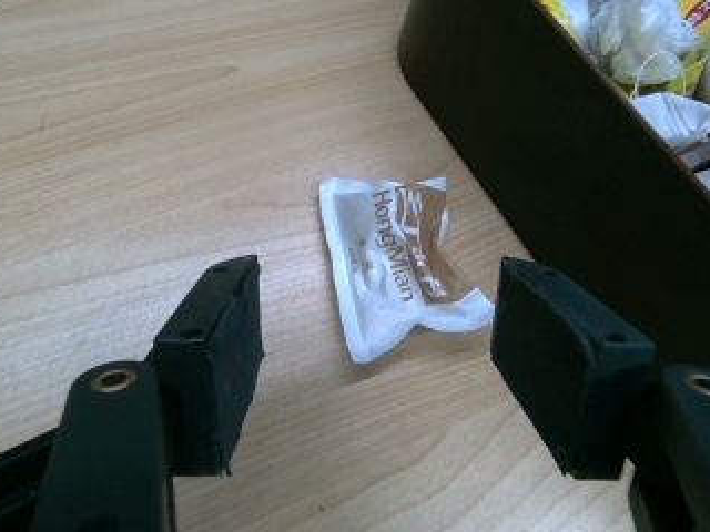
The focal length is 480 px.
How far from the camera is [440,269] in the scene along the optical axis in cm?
15.5

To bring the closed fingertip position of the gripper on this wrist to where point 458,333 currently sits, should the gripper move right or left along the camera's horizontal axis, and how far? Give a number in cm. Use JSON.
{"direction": "right", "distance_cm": 2.9}

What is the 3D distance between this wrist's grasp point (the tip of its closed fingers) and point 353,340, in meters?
0.03

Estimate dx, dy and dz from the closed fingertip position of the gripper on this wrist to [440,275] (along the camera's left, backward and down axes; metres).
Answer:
(-0.023, -0.040, -0.004)

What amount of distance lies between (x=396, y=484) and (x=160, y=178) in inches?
4.77

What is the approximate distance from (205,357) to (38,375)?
0.09m

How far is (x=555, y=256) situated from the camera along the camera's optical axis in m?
0.17

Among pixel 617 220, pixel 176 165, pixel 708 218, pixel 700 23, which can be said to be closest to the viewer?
pixel 708 218

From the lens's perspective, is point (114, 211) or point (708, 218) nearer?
point (708, 218)

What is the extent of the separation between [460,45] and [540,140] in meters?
0.04

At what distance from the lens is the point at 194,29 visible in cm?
18.8

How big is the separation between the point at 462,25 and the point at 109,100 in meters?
0.12

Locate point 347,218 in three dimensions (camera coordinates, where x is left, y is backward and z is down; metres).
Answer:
(0.003, -0.162, -0.016)

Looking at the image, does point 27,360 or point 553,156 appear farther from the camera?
point 553,156

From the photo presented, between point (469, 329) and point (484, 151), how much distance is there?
68 mm

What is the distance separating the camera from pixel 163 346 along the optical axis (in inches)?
2.70

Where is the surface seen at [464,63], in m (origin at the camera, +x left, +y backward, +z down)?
(-0.038, -0.167, -0.070)

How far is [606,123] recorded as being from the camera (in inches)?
5.14

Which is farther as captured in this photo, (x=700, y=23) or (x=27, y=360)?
(x=700, y=23)

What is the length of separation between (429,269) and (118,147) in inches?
4.42

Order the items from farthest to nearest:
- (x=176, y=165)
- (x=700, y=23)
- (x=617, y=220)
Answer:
(x=700, y=23) > (x=176, y=165) > (x=617, y=220)

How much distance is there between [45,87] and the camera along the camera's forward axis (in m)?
0.16

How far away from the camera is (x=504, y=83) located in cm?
15.5

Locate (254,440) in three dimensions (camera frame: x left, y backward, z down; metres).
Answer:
(0.028, -0.132, 0.048)

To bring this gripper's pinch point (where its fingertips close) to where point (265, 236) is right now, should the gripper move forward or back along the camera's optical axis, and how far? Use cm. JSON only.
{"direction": "forward", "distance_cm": 4.4}

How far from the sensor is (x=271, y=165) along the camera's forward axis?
0.17 metres

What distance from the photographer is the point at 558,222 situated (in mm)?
159
